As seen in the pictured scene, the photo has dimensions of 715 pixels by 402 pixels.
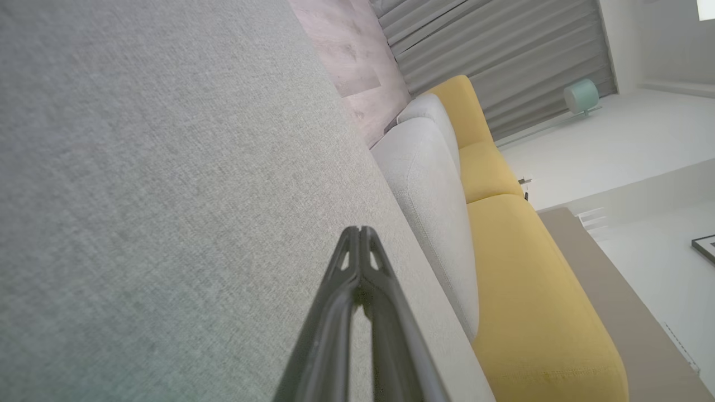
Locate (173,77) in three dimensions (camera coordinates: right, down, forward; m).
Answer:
(-0.098, -0.072, 0.141)

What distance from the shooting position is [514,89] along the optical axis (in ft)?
10.247

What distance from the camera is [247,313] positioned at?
13.4 cm

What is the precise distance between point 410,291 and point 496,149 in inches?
95.87

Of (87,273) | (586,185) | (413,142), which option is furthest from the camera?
(586,185)

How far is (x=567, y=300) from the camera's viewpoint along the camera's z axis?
83.8 cm

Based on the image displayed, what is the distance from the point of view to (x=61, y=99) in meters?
0.098

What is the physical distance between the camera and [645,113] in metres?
2.213

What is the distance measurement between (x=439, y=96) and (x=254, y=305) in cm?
298.0

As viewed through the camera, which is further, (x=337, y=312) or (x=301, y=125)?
(x=301, y=125)

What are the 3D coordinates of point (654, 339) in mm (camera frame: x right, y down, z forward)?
(1017, 435, 877)

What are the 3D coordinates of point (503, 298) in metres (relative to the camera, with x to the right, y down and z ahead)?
(0.502, 0.297, 0.938)

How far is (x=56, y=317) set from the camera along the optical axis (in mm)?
81

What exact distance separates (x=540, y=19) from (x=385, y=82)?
1.952 m

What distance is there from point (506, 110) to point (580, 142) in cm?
112.7

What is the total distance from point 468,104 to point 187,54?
2.908 meters

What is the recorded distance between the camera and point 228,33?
194 millimetres

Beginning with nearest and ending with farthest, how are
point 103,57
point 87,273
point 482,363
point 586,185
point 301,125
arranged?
point 87,273 → point 103,57 → point 301,125 → point 482,363 → point 586,185

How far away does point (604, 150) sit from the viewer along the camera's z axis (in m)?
2.015

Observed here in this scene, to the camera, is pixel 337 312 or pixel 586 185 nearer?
pixel 337 312

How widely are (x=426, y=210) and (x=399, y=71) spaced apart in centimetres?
301.8

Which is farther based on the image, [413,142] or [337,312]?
[413,142]

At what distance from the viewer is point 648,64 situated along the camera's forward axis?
262.7 cm
